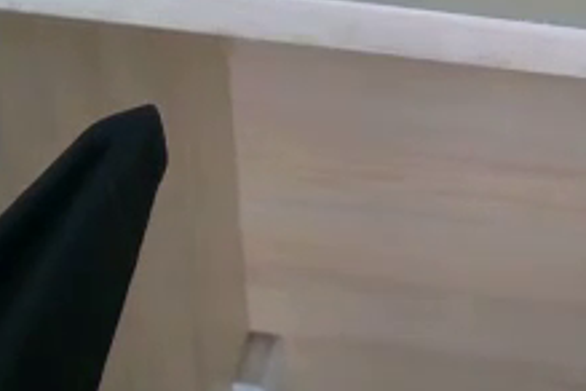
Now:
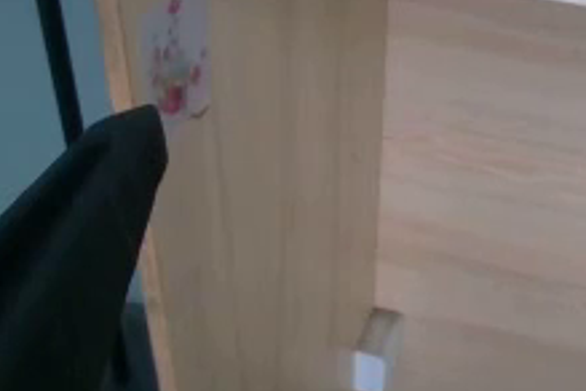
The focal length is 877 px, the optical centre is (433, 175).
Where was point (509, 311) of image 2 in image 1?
[391, 323]
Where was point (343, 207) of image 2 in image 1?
[196, 240]
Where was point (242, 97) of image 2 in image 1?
[41, 153]
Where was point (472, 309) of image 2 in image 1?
[352, 324]
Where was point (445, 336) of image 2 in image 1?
[328, 354]
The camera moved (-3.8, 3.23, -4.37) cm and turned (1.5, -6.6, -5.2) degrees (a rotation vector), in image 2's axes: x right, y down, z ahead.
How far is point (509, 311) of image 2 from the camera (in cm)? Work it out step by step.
Match in image 1: (391, 323)
Lens distortion: small
With the camera's turn undone = (391, 323) rotated by (-1.5, 6.6, 5.2) degrees = (478, 347)
Parallax in y = 347 - 311 = 36 px
Pixels from centre = 347 - 175 = 172 px
Depth = (focal length · move down - pixels from centre · move ahead) / parallax = (877 · 3.23 - 172 · (-4.37)) / 36 = (2832.71 - (-751.64)) / 36 = 3584.35 / 36 = 99.6 cm
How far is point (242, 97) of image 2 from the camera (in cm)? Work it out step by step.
Match in image 1: (41, 153)
Lens distortion: small
With the camera's turn undone = (41, 153) rotated by (-1.5, 6.6, 5.2) degrees = (159, 147)
Parallax in x = 159 - 242 = -83 px
Pixels from centre = 159 - 433 = -274 px
Depth = (focal length · move right - pixels from centre · move ahead) / parallax = (877 · (-3.8) - (-274) · (-4.37)) / (-83) = (-3332.6 - 1197.38) / (-83) = -4529.98 / (-83) = 54.6 cm
